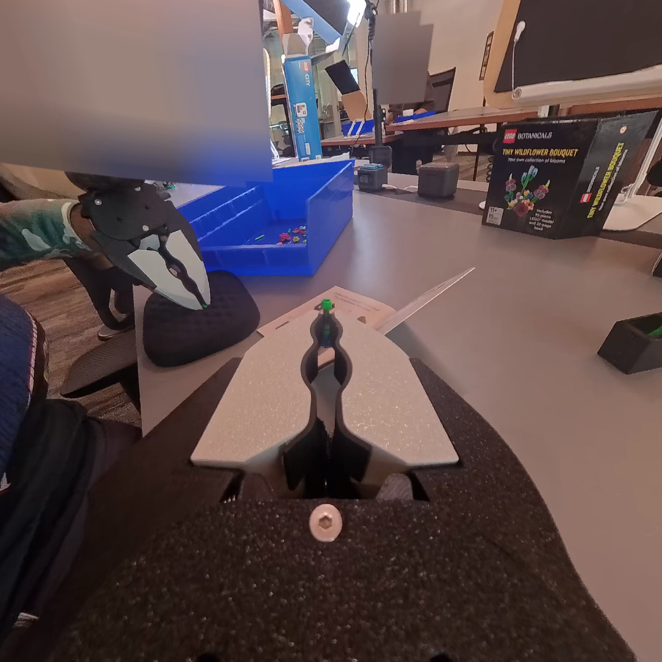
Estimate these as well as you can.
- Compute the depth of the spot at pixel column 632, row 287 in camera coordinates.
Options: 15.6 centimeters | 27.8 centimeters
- 27.8 centimeters
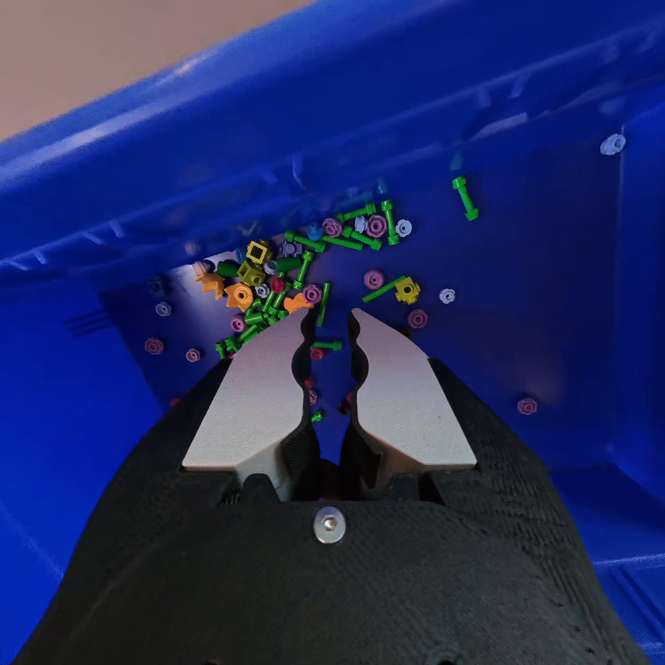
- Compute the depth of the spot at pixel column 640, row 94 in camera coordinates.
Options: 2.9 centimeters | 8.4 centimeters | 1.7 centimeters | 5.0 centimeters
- 8.4 centimeters
